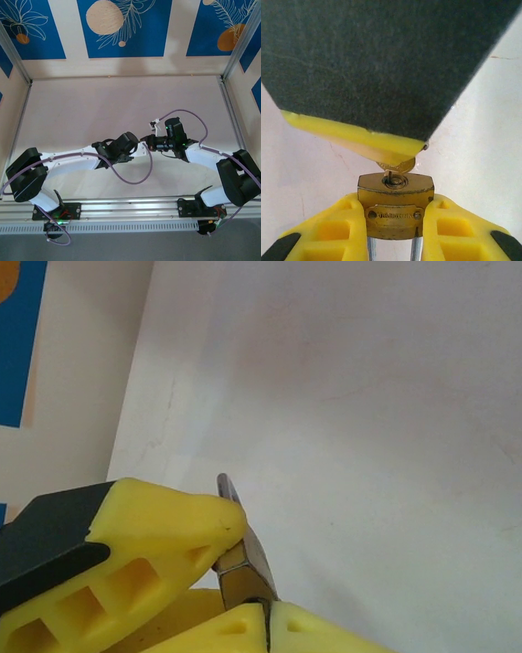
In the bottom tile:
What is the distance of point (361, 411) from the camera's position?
0.23 metres

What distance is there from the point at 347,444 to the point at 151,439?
330mm

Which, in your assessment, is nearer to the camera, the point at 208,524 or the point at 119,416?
the point at 208,524

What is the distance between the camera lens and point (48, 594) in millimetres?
89

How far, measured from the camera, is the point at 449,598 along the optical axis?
16.8cm

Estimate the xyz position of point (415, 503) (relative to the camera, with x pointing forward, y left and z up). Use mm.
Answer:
(189, -68, -21)

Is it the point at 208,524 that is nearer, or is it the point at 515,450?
the point at 208,524

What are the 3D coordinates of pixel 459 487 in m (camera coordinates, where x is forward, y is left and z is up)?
(0.173, -0.080, -0.013)

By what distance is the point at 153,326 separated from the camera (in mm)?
572

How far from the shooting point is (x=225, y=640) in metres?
0.07

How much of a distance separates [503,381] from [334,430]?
0.09 meters

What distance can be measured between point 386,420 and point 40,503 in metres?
0.15

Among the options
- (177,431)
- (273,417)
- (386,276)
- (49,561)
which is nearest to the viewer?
(49,561)

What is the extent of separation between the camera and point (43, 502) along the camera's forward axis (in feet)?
0.40

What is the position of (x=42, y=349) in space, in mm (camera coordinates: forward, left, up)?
(623, 312, 152)

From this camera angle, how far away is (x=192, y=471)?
0.40m

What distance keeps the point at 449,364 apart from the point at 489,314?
0.02 meters

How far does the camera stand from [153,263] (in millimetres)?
655

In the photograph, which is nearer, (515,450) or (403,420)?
(515,450)

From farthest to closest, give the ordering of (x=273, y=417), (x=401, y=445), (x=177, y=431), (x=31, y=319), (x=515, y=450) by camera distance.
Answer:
(x=31, y=319) > (x=177, y=431) > (x=273, y=417) > (x=401, y=445) > (x=515, y=450)

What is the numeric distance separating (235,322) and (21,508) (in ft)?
1.66

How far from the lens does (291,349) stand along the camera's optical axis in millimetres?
290

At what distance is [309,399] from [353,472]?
6.3cm
